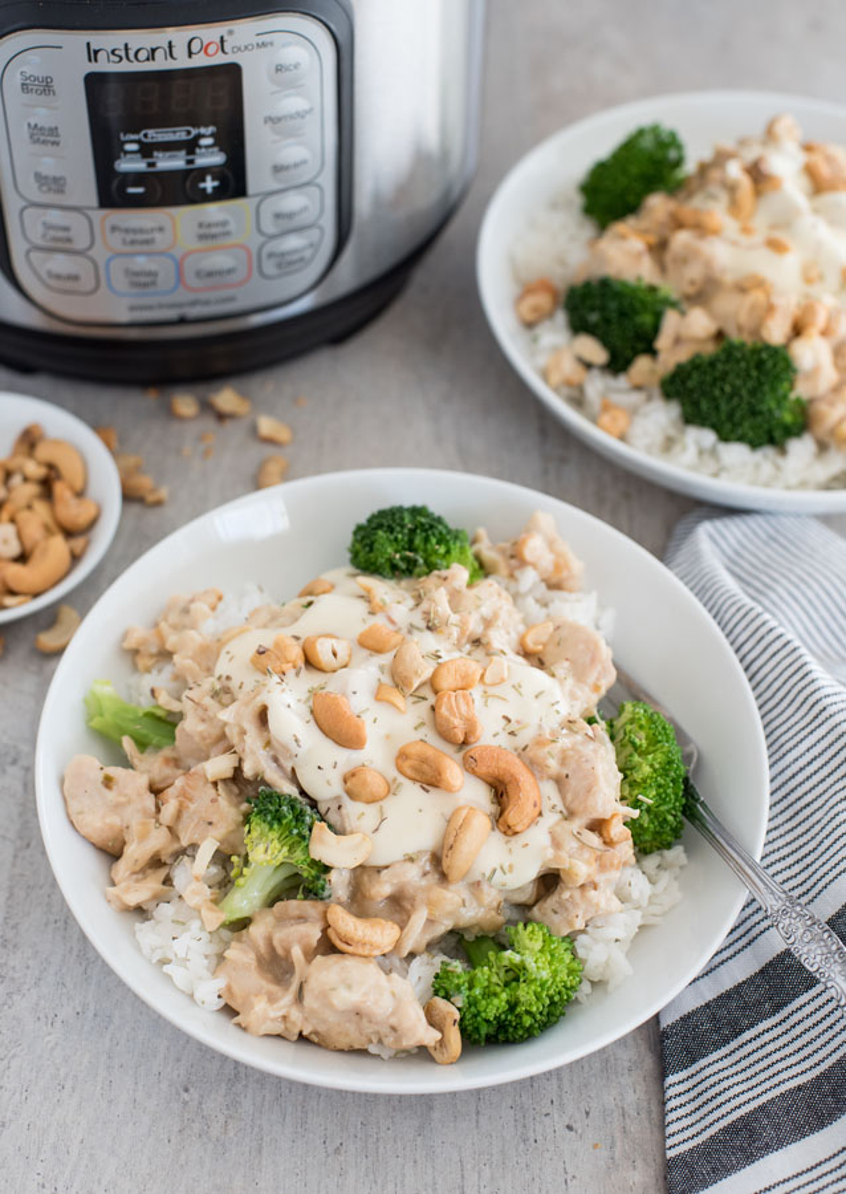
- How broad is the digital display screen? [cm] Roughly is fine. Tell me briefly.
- About 6 centimeters, judging by the image.
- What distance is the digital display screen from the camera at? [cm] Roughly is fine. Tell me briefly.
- Approximately 66 centimeters.
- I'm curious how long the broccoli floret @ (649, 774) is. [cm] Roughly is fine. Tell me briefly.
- I'd say 5 centimeters.
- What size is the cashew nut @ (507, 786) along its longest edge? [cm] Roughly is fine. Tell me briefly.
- It's about 3 centimeters long.
